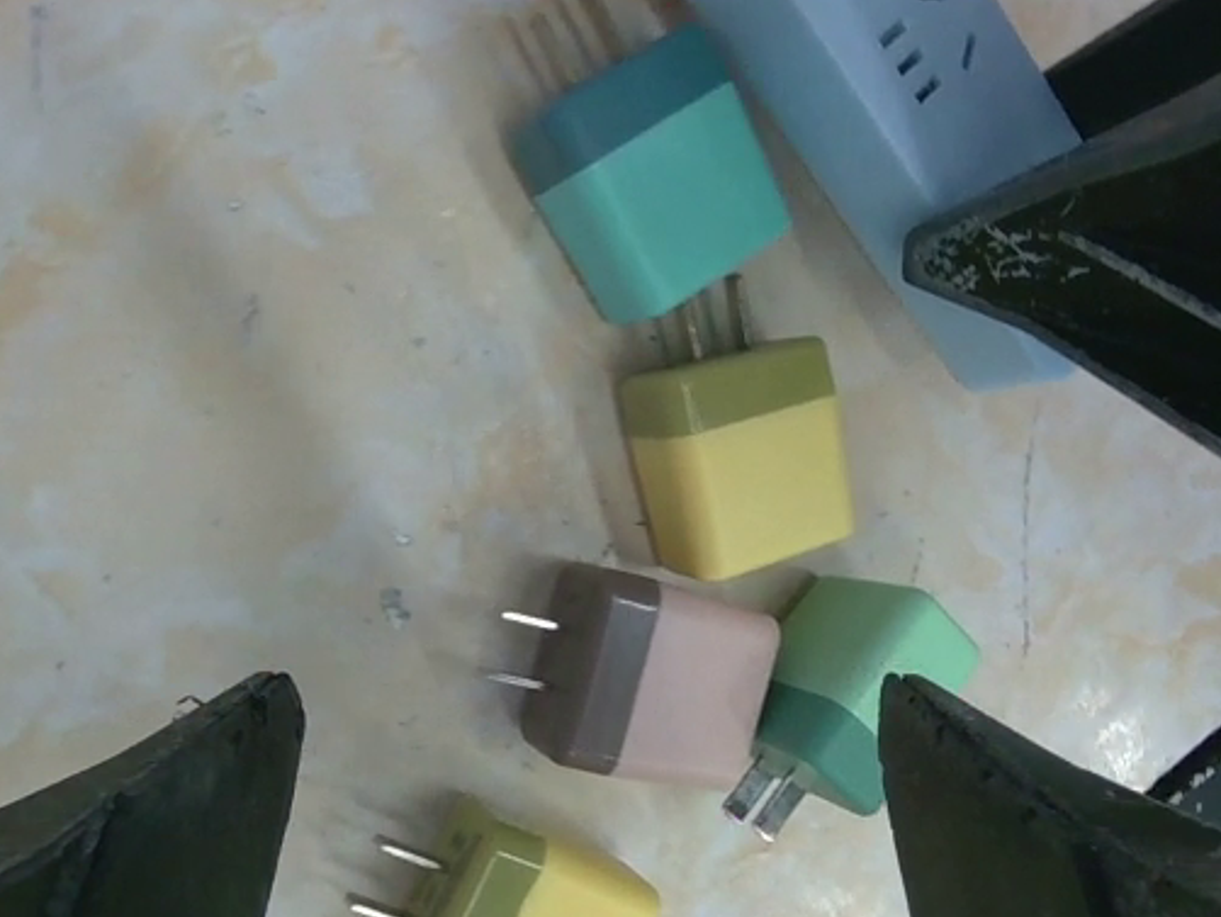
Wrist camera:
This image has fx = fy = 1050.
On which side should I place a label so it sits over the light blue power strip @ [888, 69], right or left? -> Right.
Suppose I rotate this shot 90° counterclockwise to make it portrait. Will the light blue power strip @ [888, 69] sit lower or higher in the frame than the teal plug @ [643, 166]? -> Higher.
